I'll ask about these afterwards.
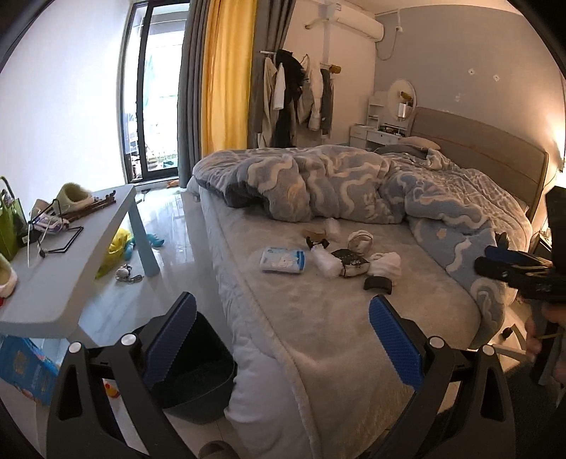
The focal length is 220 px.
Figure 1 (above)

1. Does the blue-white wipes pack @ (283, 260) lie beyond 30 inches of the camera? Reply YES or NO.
NO
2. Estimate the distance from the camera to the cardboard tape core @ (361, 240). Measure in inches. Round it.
17 inches
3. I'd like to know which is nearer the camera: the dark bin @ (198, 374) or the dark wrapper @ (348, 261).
the dark wrapper
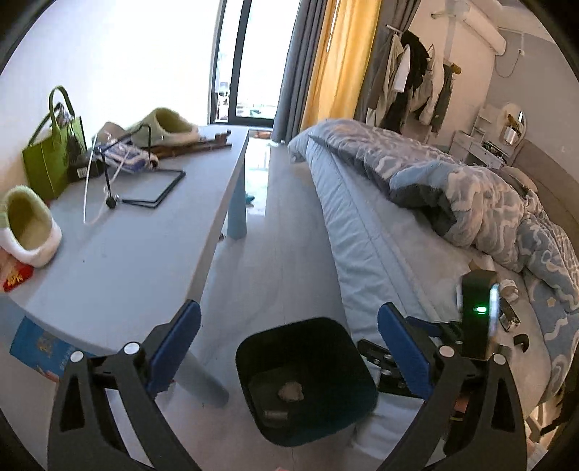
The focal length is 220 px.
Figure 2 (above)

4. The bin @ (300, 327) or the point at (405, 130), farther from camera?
the point at (405, 130)
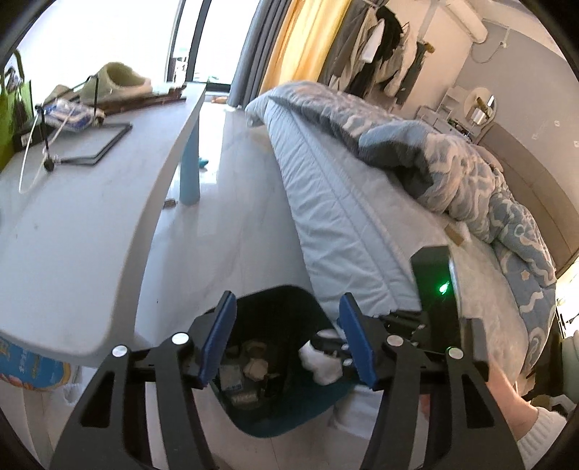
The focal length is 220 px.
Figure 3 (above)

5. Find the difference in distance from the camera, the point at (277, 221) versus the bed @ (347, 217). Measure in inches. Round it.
18 inches
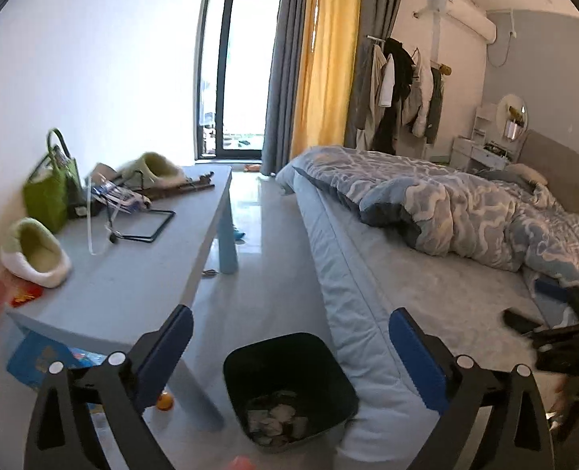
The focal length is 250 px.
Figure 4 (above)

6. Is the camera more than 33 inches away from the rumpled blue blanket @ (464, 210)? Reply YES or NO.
NO
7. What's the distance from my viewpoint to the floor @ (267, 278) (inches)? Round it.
41 inches
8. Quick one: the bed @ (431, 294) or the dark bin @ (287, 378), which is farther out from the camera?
the dark bin
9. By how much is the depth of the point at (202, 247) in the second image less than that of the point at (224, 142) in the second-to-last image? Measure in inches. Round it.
36 inches
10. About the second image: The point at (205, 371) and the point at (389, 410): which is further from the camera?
the point at (205, 371)
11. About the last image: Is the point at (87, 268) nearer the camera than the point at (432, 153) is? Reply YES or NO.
YES
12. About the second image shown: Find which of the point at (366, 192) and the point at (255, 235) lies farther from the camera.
the point at (255, 235)
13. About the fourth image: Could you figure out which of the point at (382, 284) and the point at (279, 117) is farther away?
the point at (279, 117)
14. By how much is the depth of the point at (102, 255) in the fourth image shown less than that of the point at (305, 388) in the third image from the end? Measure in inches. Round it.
5 inches
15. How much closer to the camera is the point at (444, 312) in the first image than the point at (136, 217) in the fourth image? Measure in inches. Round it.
8 inches
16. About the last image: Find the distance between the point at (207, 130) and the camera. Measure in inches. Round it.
85 inches
